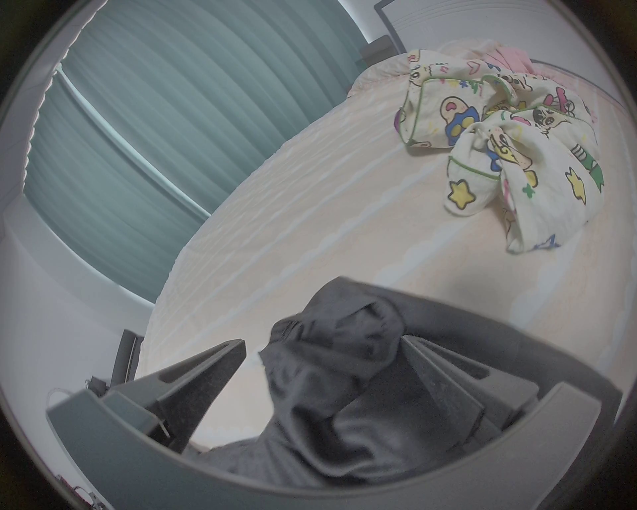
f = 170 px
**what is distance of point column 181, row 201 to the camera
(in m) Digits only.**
1.10

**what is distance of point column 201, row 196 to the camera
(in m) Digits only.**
1.15

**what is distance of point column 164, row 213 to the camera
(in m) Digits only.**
1.11

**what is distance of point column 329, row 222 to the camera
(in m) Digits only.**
0.21

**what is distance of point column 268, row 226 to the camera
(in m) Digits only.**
0.30

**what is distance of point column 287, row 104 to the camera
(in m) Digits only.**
0.92

